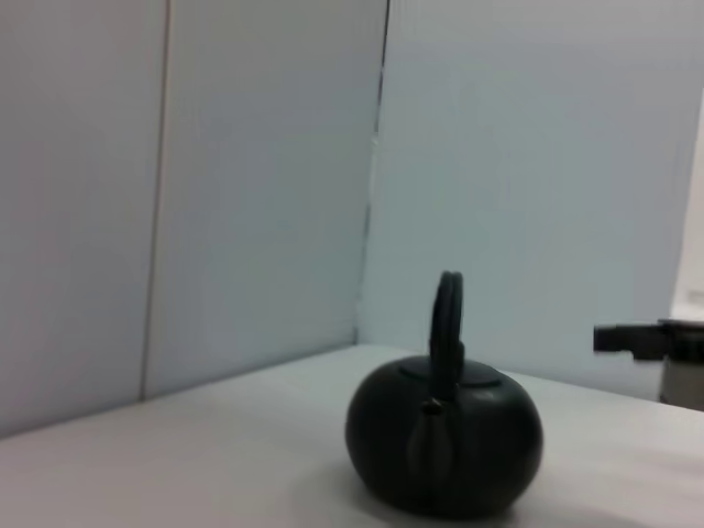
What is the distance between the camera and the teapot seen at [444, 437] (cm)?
39.8 centimeters.
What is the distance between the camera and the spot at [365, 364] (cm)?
84.9 centimeters.
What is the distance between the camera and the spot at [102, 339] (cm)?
58.1 centimeters.
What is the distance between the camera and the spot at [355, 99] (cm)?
89.4 centimeters.
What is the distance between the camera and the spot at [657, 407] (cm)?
75.9 centimeters.
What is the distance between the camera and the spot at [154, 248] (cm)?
61.7 centimeters.
